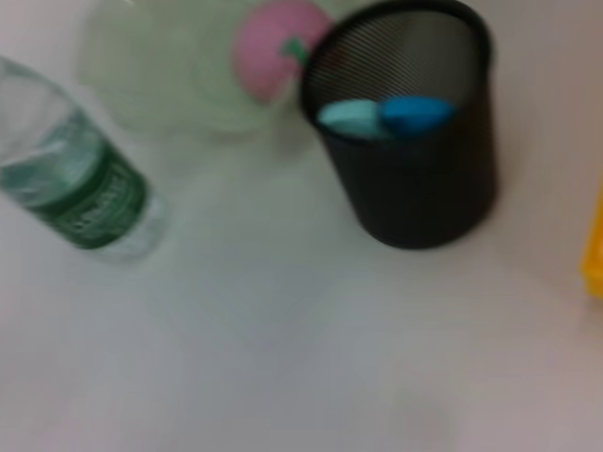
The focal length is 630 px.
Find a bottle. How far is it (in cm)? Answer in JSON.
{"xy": [23, 134], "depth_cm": 30.3}
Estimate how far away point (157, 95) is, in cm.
43.0
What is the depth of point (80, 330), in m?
0.382
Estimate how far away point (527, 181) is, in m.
0.334
